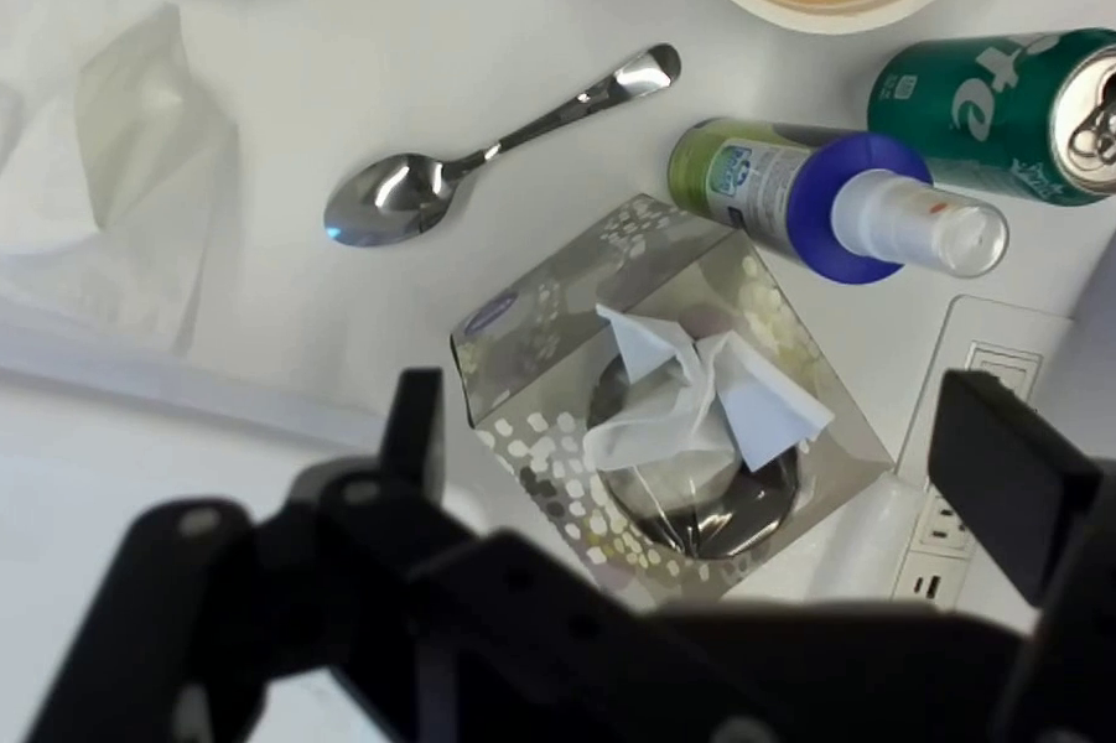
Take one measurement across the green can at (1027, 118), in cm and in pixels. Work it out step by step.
Actual span ≈ 6.2 cm
Opposite edges: (1021, 36), (1033, 198)
Apparent span = sqrt((1033 - 1021)^2 + (198 - 36)^2) = 162 px
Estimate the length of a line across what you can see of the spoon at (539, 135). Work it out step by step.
Actual span ≈ 17.7 cm
Opposite edges: (326, 230), (680, 73)
Apparent span = sqrt((680 - 326)^2 + (230 - 73)^2) = 387 px
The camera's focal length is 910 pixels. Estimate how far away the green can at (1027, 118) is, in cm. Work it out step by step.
Depth = focal length * actual span / apparent span = 910 * 6.2 / 162 = 34.8 cm
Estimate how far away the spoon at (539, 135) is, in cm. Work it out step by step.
Depth = focal length * actual span / apparent span = 910 * 17.7 / 387 = 41.6 cm
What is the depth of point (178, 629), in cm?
9.0
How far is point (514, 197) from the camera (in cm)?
42.4
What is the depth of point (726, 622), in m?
0.10
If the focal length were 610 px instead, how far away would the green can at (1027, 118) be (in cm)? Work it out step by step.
Depth = focal length * actual span / apparent span = 610 * 6.2 / 162 = 23.3 cm
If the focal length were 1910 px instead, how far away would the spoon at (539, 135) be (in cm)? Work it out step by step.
Depth = focal length * actual span / apparent span = 1910 * 17.7 / 387 = 87.4 cm
